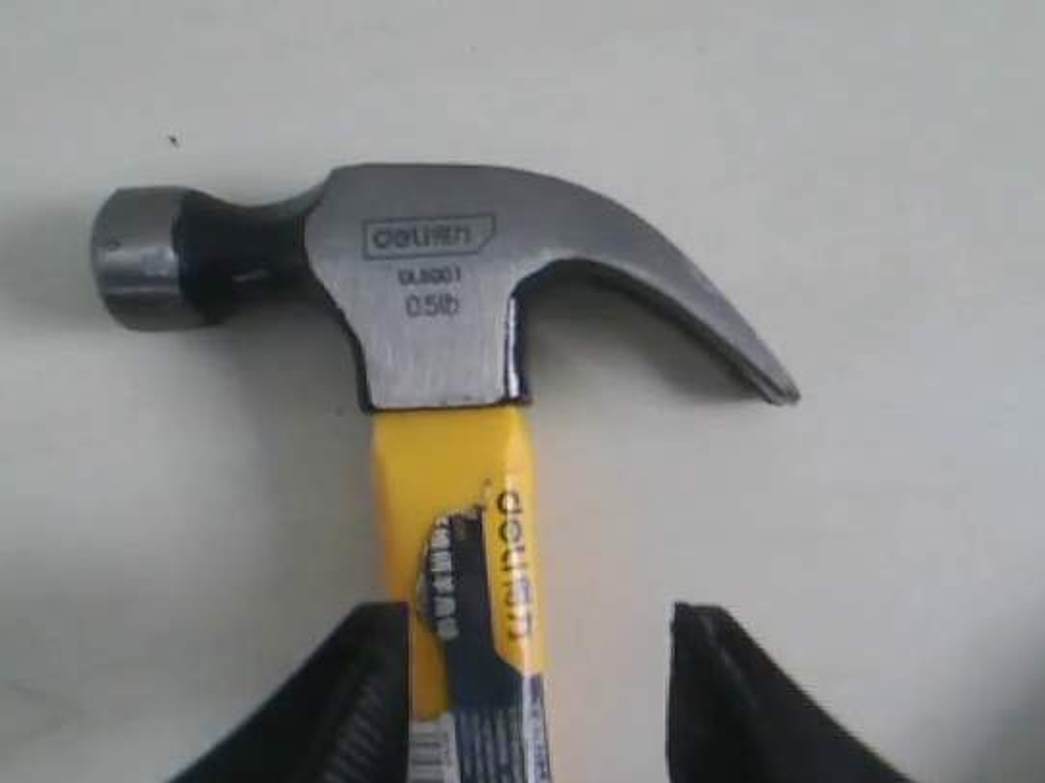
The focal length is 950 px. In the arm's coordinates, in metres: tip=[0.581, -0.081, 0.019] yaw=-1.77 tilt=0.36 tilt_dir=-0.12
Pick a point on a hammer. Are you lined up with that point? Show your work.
Hammer: pixel (427, 255)
Spot straight below the gripper: (551, 633)
Offset right in the picture: about -0.020 m
Offset up in the picture: about 0.056 m
Picture right, in the arm's axes = (cos(yaw), sin(yaw)) = (cos(-1.77), sin(-1.77)) = (-0.198, -0.980)
Picture up, in the arm's axes = (-sin(yaw), cos(yaw)) = (0.980, -0.198)
Move = offset right * picture right + offset up * picture up = -0.020 * (-0.198, -0.980) + 0.056 * (0.980, -0.198) = (0.059, 0.009) m
Target = tip + move = (0.581, -0.081) + (0.059, 0.009) = (0.640, -0.072) m
Length of the move = sqrt(0.059^2 + 0.009^2) = 0.060 m
Lined up (within 0.02 m)? 0.060 >= 0.02, so no
